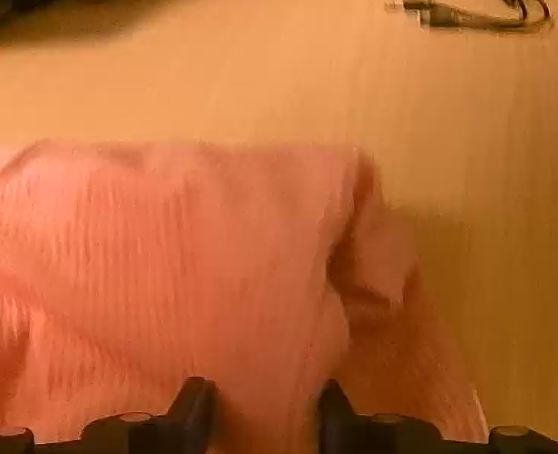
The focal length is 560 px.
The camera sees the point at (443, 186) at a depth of 25.6 cm.
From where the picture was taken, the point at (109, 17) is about 42.4 cm away.
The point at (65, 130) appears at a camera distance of 32.6 cm.
